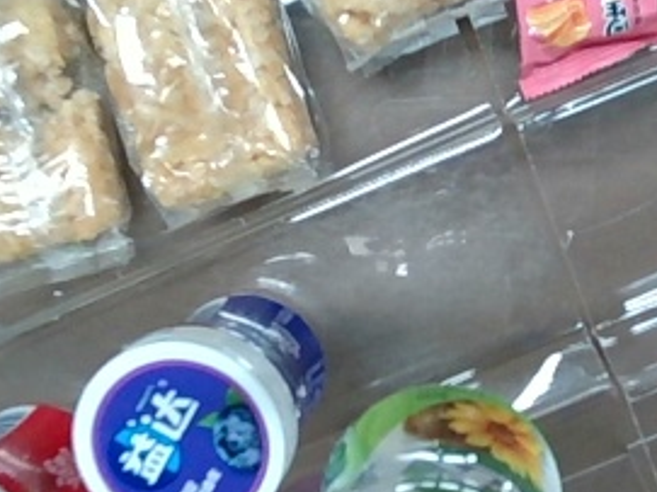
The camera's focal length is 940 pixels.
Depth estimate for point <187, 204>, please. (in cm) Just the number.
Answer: 36.5
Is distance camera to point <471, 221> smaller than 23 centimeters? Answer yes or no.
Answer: no
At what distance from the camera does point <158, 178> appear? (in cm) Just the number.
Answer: 36.6
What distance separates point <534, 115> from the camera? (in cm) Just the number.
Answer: 38.4
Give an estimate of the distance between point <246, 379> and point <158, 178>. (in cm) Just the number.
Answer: 14.2
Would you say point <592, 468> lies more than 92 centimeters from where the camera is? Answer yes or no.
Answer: no
